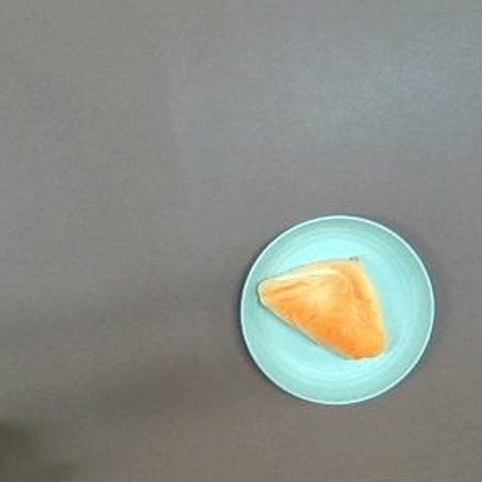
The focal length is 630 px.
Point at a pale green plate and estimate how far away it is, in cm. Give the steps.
Position in the image: (301, 366)
Edges: (241, 309), (434, 309)
Apparent size = 434 - 241 = 193 px
Actual size ≈ 20.3 cm
Distance from the camera = focal length * actual size / apparent size = 630 * 20.3 / 193 = 66.3 cm
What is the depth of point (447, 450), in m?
0.691
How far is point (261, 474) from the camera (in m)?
0.696
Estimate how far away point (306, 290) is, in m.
0.635
